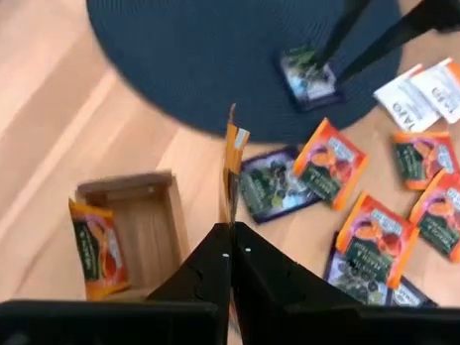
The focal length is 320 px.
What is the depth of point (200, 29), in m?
0.355
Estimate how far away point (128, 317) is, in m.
0.035
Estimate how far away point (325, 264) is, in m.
0.305
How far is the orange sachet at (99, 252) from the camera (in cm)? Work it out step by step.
Physical span ~ 6.4 cm
Edge pixels: (91, 206), (108, 294)
Span in the image = sqrt((108 - 91)**2 + (294 - 206)**2) = 90 px
Depth = focal length * physical span / span in the image = 320 * 6.4 / 90 = 22.8 cm
